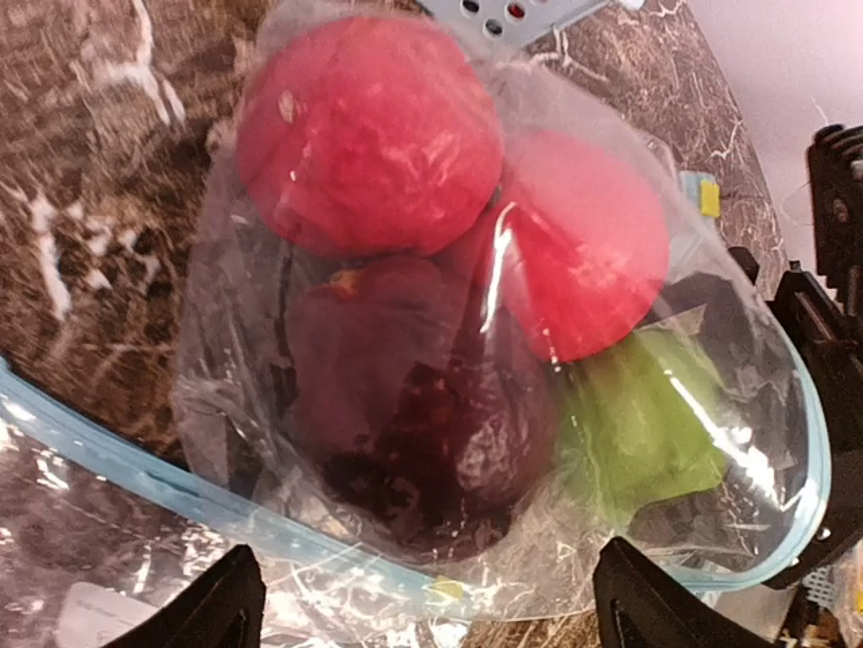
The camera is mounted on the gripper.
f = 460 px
the bag at [402, 289] in-plane end effector correction = left by 7mm, up by 49mm
fingertip advance needed to reach the bag at [402, 289] = 45mm
Vertical direction from the gripper axis to the red apple at [571, 246] in wrist view = up
the red apple at [571, 246] side relative to gripper (left/right) = right
axial distance tip to the red apple at [571, 246] = 57mm
